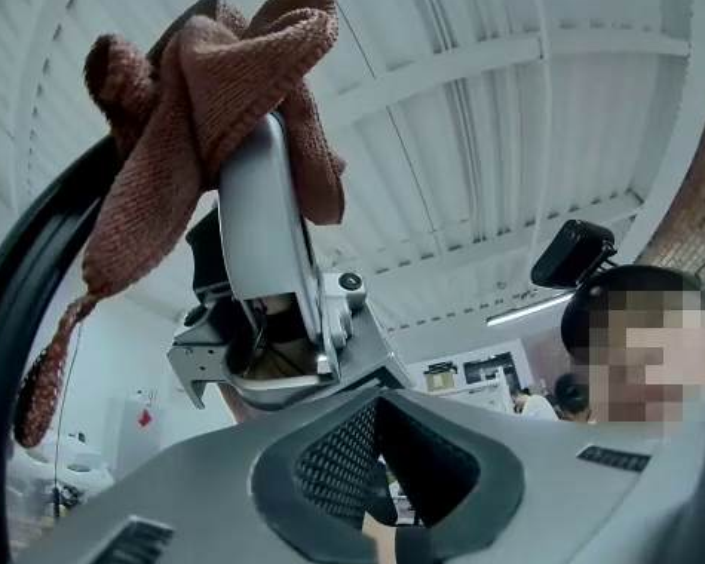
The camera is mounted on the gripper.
> How far does pixel 376,278 lie from the point of view of this shot in metres?
2.24
> what is distance between pixel 448,129 and pixel 437,184
Report lengths in metres.
0.38
> From this vantage point, how far off is pixel 230,212 in metres?
0.12
> how far is it pixel 431,315 to pixel 373,181
Report lengths in metres.
2.33
> Measured from the camera, is pixel 373,76 farther than pixel 431,315?
no
> From this vantage point, how far off is pixel 373,181 in metres?
1.35
